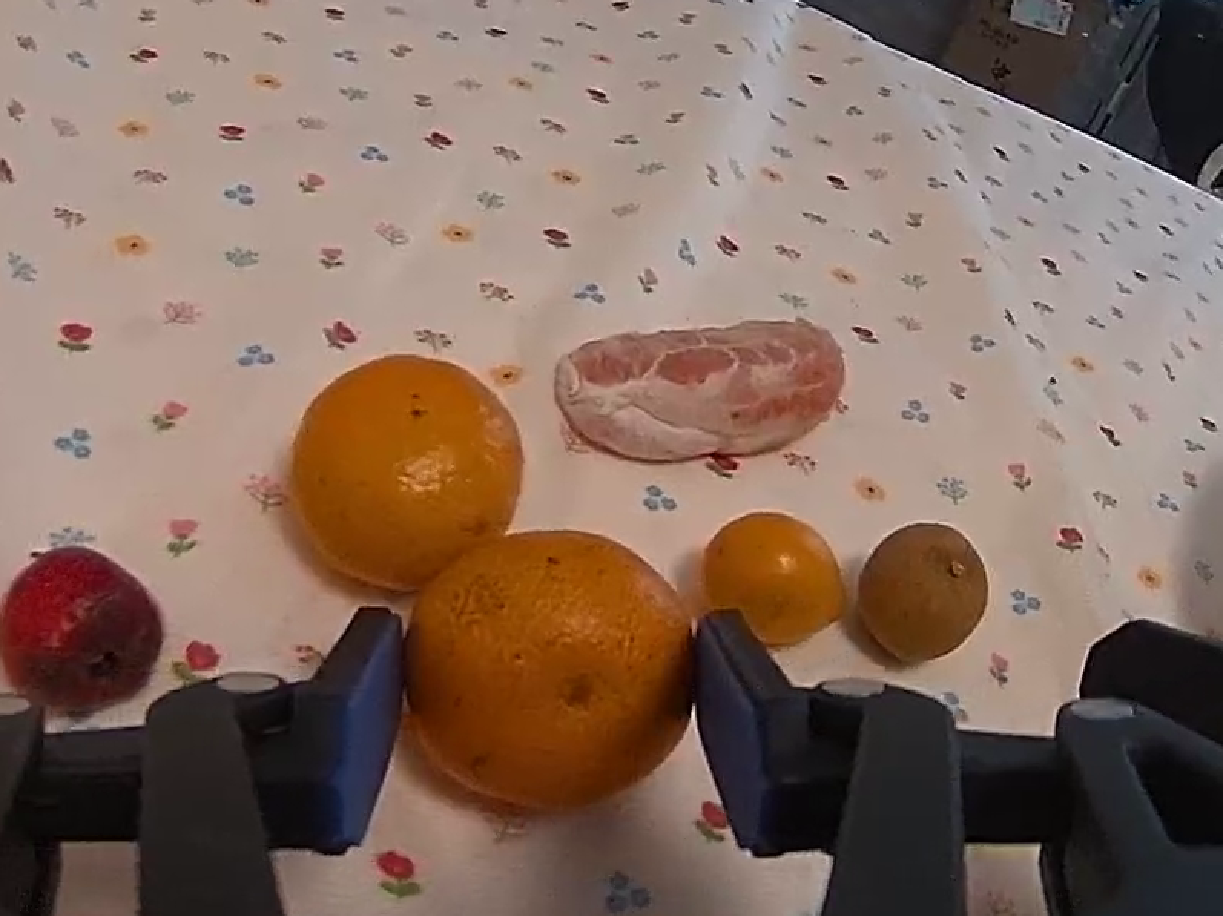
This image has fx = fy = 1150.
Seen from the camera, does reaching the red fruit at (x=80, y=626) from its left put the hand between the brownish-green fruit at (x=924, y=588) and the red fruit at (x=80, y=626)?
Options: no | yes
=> no
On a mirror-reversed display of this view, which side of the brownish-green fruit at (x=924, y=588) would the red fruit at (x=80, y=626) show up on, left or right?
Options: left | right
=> right
